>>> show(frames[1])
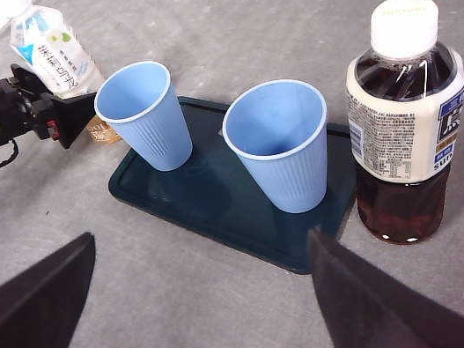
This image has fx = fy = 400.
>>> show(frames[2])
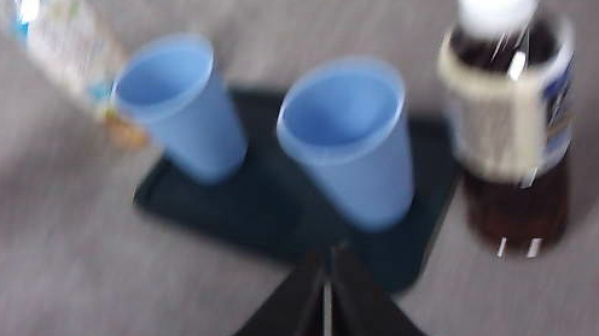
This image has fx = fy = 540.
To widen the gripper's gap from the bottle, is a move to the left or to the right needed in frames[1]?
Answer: left
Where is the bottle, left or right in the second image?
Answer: right
